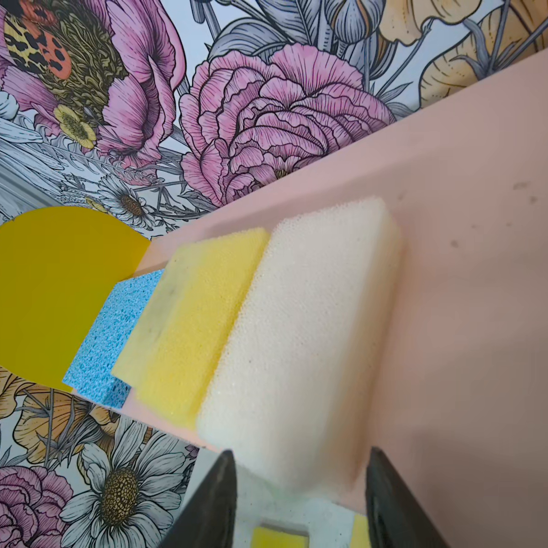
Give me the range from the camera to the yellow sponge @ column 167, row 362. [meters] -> 0.186 m.
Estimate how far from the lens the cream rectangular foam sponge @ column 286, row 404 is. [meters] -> 0.119 m.
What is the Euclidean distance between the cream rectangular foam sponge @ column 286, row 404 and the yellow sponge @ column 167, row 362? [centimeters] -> 10.0 cm.
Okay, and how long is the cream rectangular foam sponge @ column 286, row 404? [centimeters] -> 11.4 cm.
